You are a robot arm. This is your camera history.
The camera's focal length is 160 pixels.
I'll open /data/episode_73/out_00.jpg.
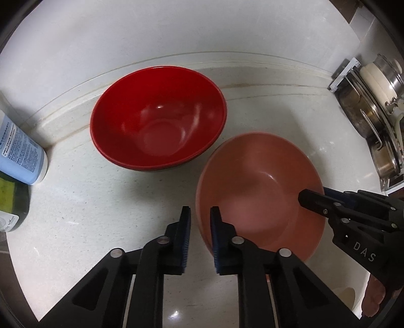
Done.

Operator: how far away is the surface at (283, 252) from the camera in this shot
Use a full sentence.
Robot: The surface at (283, 252) lies at roughly 6.4 cm from the camera.
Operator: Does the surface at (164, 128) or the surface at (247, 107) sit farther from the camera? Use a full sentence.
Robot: Given the surface at (164, 128) and the surface at (247, 107), the farther one from the lens is the surface at (247, 107).
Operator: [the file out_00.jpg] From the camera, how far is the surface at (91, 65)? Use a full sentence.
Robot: Measured from the camera, the surface at (91, 65) is 11.0 cm away.
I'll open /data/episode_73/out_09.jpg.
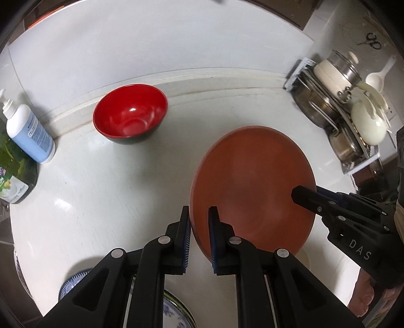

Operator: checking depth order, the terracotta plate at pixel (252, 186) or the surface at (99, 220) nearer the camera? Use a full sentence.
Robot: From the camera's viewpoint, the closer of the terracotta plate at pixel (252, 186) and the surface at (99, 220) is the terracotta plate at pixel (252, 186).
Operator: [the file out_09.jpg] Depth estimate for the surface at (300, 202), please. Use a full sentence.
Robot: The estimated depth of the surface at (300, 202) from the camera is 12.0 cm.
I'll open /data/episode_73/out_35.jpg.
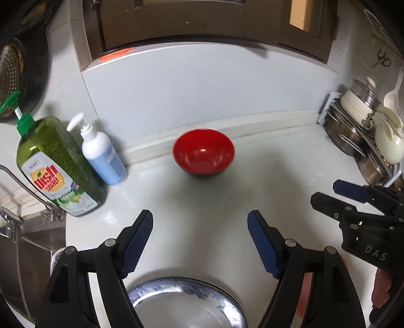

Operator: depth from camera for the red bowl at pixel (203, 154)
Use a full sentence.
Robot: The depth of the red bowl at pixel (203, 154) is 34.8 cm.
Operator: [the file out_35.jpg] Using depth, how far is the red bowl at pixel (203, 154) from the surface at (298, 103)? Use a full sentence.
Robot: A straight line from the red bowl at pixel (203, 154) to the surface at (298, 103) would be 36.3 cm long.
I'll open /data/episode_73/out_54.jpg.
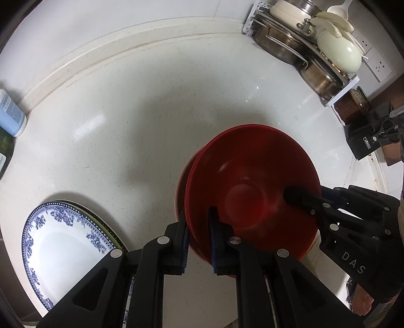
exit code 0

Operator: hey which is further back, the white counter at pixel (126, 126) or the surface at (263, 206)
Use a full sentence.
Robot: When the white counter at pixel (126, 126) and the surface at (263, 206) are compared by camera distance, the farther is the white counter at pixel (126, 126).
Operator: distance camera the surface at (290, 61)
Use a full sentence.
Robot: In camera coordinates, the surface at (290, 61) has a depth of 35.6 cm.
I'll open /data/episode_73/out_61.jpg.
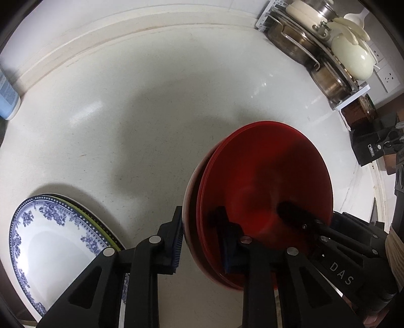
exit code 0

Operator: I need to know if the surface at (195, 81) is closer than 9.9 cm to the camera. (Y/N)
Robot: N
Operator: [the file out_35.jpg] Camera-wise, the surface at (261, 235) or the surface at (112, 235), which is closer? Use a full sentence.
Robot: In the comparison between the surface at (261, 235) and the surface at (112, 235), the closer to the camera is the surface at (261, 235).
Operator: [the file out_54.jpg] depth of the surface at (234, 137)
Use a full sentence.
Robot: The estimated depth of the surface at (234, 137) from the camera is 12.4 cm.
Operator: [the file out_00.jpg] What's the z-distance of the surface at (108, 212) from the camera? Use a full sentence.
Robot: The surface at (108, 212) appears at a camera distance of 13.9 cm.
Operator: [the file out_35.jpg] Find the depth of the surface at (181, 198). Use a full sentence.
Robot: The surface at (181, 198) has a depth from the camera of 30.5 cm.
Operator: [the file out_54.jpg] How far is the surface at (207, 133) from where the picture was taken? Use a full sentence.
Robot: The camera sees the surface at (207, 133) at a depth of 22.0 cm.
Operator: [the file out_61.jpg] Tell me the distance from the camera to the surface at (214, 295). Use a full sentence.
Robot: The scene depth at the surface at (214, 295) is 13.8 cm.
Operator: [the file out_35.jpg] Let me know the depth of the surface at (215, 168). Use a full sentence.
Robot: The surface at (215, 168) appears at a camera distance of 33.6 cm.
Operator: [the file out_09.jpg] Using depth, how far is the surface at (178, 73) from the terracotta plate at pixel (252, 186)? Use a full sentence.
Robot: A string stretched from the surface at (178, 73) to the terracotta plate at pixel (252, 186) would measure 27.1 cm.
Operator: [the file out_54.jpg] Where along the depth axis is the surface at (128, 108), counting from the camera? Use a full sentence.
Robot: Along the camera's viewing axis, the surface at (128, 108) is 21.1 cm out.
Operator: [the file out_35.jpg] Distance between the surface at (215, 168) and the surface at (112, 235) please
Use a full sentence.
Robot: The real-world distance between the surface at (215, 168) and the surface at (112, 235) is approximately 25.9 cm.
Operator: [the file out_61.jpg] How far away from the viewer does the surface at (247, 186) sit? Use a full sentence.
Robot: The surface at (247, 186) appears at a camera distance of 15.1 cm.
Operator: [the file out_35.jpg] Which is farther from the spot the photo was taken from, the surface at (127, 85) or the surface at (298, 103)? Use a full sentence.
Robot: Depth comparison of the surface at (127, 85) and the surface at (298, 103): the farther is the surface at (298, 103).
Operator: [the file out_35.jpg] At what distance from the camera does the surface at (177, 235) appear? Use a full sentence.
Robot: Relative to the camera, the surface at (177, 235) sits at a depth of 26.0 cm.
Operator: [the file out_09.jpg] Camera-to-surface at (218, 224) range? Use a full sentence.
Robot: Along the camera's viewing axis, the surface at (218, 224) is 8.9 cm out.
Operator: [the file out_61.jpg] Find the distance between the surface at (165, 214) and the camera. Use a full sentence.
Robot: The surface at (165, 214) lies at roughly 15.2 cm from the camera.
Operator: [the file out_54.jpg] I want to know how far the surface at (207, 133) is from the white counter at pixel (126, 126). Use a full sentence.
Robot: The white counter at pixel (126, 126) lies at a distance from the surface at (207, 133) of about 12.0 cm.
